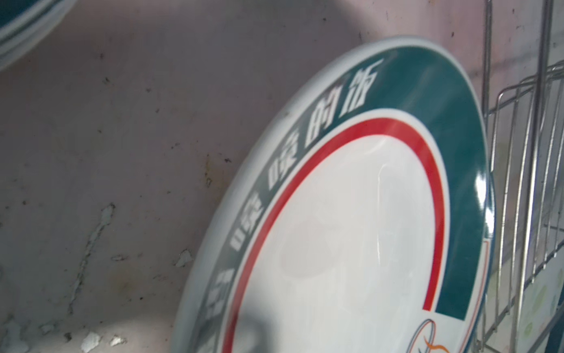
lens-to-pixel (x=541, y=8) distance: 32 cm
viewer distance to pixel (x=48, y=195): 8 cm
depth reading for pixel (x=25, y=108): 8 cm
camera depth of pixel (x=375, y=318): 16 cm
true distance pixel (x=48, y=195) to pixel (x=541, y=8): 41 cm
